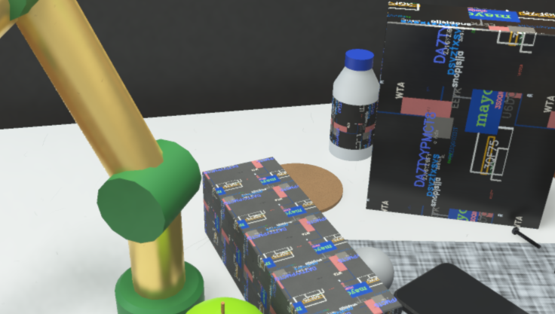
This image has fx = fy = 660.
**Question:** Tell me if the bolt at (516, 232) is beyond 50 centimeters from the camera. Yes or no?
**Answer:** yes

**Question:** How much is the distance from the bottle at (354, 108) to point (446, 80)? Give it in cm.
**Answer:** 14.6 centimeters

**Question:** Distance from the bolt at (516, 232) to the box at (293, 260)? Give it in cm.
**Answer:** 25.9 centimeters

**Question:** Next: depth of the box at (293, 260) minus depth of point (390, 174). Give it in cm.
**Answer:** -15.1 centimeters

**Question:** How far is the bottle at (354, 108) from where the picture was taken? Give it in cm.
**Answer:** 71.4 centimeters

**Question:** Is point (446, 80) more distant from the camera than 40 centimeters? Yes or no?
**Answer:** yes

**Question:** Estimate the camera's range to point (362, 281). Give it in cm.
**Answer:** 47.3 centimeters

